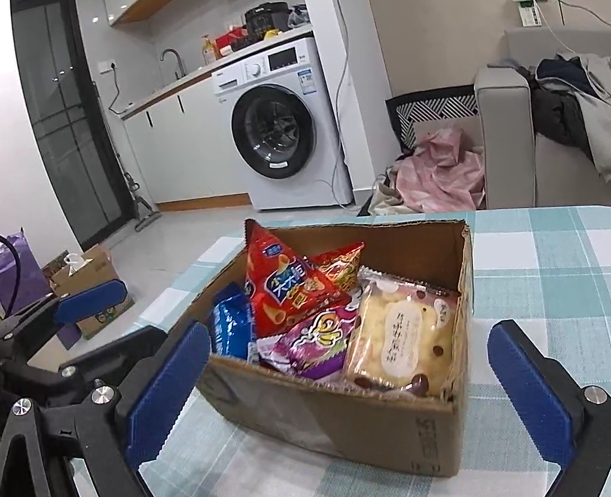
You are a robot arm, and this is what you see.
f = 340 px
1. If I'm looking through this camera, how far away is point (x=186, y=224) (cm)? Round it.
Around 253 cm.
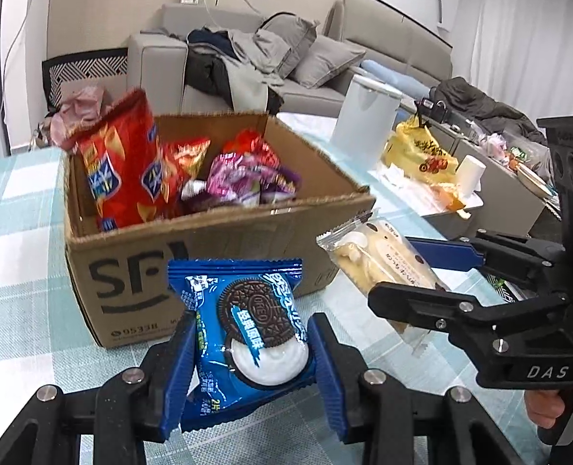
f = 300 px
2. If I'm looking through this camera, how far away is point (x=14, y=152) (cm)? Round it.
Around 118 cm.
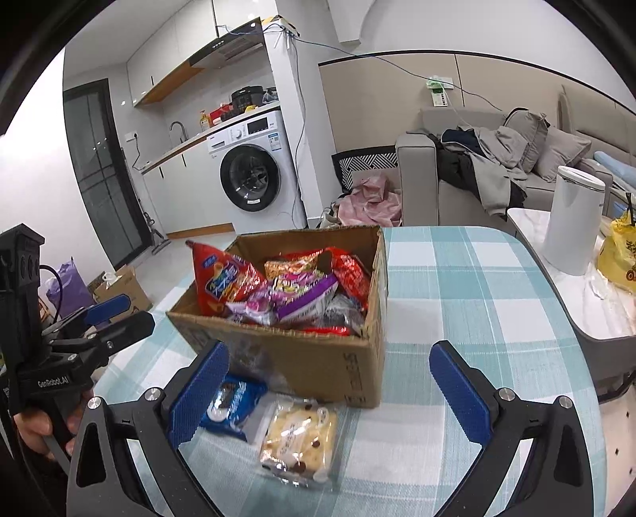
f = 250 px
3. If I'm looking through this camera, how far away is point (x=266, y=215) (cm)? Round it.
Around 208 cm.
